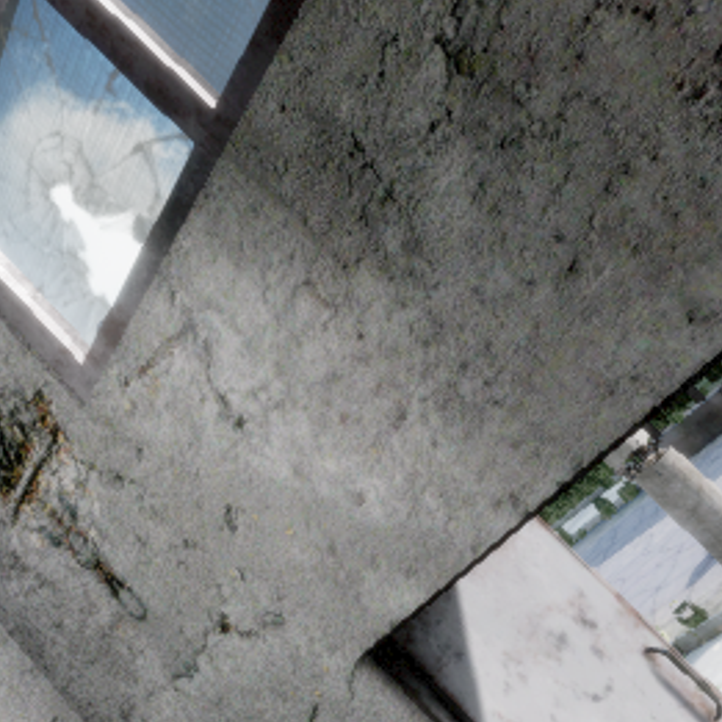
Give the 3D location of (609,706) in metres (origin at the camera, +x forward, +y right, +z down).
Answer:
(3.86, 1.06, 1.51)

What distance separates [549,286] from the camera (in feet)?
8.84

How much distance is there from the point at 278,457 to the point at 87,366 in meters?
1.02

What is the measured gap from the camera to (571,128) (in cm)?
256

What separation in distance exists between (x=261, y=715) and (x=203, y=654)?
0.37 meters

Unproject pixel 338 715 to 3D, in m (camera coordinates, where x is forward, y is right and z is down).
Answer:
(3.54, -0.10, 1.47)

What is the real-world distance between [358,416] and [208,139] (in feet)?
3.59

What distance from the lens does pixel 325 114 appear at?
9.43 ft

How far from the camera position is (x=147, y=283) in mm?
3445

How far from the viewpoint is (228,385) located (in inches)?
132

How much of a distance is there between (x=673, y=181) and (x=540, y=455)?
2.84ft

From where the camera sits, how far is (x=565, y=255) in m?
2.65

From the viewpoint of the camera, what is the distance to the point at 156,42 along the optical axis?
10.6ft

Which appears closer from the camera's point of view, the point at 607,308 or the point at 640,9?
the point at 640,9

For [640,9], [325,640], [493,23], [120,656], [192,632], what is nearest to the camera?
[640,9]

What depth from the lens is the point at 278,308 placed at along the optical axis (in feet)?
10.3

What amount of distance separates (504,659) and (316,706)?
82 centimetres

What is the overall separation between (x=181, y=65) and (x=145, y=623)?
7.95 feet

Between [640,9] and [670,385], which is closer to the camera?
[640,9]

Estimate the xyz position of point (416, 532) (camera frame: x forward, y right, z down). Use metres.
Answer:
(3.12, 0.18, 0.62)

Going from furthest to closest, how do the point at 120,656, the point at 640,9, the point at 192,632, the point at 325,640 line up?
the point at 120,656 > the point at 192,632 > the point at 325,640 > the point at 640,9

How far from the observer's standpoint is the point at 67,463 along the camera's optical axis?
3904 mm

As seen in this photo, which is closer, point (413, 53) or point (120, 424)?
point (413, 53)
